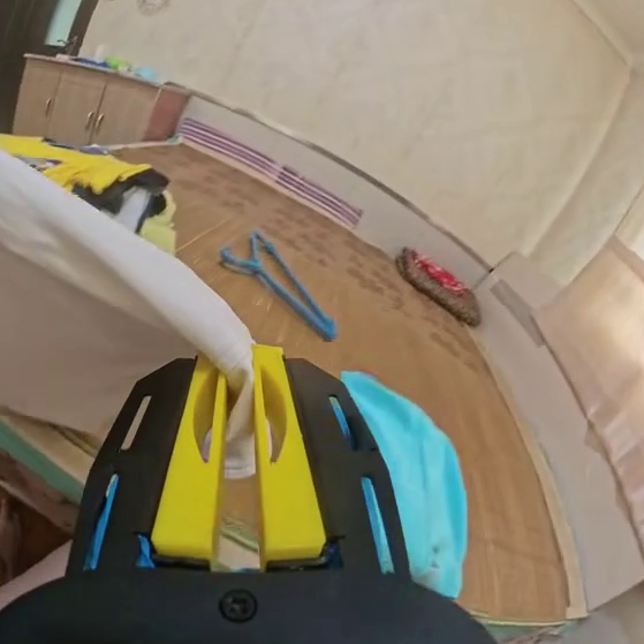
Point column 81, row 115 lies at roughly 1.27m from the camera.
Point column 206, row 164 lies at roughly 1.54m from the camera.
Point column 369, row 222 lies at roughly 1.94m from the camera.
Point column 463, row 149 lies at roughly 1.75m from the camera.
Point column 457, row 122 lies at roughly 1.68m from the camera.
